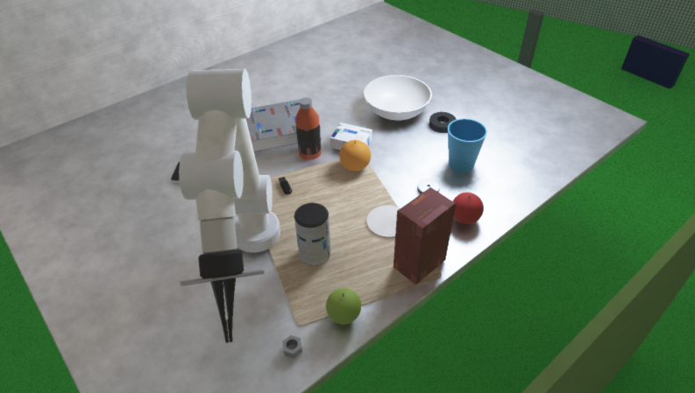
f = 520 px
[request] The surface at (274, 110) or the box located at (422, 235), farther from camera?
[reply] the surface at (274, 110)
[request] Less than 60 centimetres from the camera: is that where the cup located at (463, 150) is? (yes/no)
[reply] no
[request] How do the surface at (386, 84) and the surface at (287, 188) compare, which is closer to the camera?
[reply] the surface at (287, 188)
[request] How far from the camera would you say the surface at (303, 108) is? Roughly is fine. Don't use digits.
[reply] one hundred twenty-one centimetres
